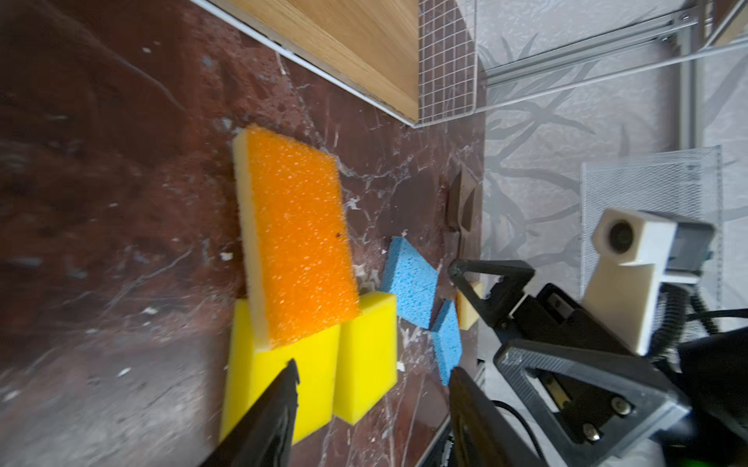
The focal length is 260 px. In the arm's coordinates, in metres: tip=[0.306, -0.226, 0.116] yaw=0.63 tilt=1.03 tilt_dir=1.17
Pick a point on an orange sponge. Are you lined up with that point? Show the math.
Orange sponge: at (295, 238)
Going straight down, the gripper lands at: (263, 341)
Offset right in the image ≈ 0.026 m
Offset up in the image ≈ 0.047 m
Image right, in the arm's axes = (cos(yaw), sin(yaw)) = (cos(0.63), sin(0.63)) = (0.808, 0.589)
Image up, in the arm's axes = (-sin(yaw), cos(yaw)) = (-0.589, 0.808)
Move = offset right × image right + offset up × image up = 0.026 × (0.808, 0.589) + 0.047 × (-0.589, 0.808) = (-0.007, 0.053) m
Goal = tip + move = (0.306, -0.226) + (-0.007, 0.053) = (0.299, -0.173) m
Length of the move = √((-0.007)² + 0.053²) = 0.053 m
Lined up (within 0.02 m)? 0.053 ≥ 0.02, so no
